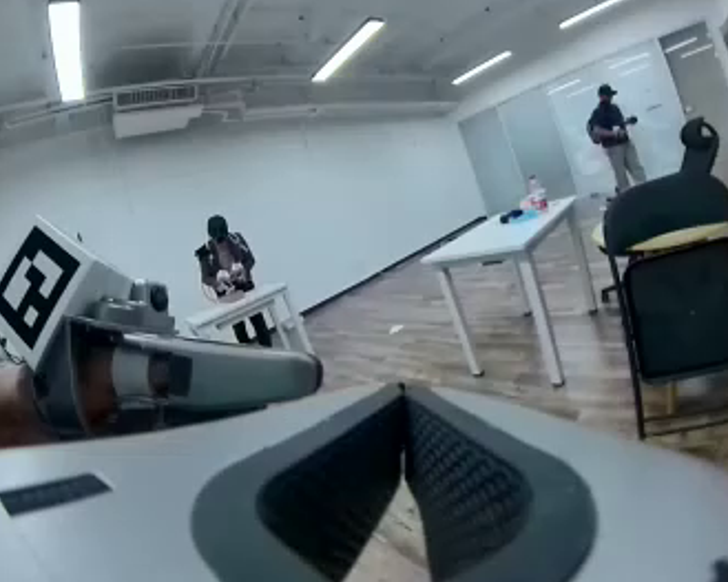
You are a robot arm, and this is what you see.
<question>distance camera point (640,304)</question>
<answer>3 feet.</answer>
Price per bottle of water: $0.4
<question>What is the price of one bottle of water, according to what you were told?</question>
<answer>$0.4 per bottle</answer>
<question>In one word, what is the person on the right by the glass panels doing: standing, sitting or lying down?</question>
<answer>Standing</answer>
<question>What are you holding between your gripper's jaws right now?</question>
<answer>I'm not holding anything between the jaws.</answer>
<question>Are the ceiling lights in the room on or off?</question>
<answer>The ceiling lights are on.</answer>
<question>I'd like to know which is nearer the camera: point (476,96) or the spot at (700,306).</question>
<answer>The spot at (700,306).</answer>
